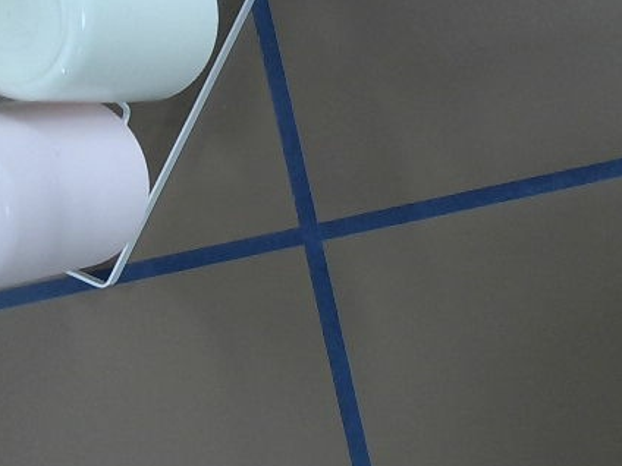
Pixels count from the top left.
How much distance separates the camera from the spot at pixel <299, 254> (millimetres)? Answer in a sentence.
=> I'd estimate 370 mm.
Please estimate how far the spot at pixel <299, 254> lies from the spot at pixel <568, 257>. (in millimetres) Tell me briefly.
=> 144 mm or so.
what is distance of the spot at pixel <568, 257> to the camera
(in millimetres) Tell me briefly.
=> Roughly 370 mm from the viewpoint.
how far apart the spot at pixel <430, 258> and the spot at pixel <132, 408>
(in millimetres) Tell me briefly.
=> Estimated: 179 mm.
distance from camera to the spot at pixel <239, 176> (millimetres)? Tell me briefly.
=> Close to 369 mm.
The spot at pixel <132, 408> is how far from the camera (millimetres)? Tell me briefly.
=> Around 369 mm.
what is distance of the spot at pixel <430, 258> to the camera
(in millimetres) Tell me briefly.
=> Estimated at 370 mm.
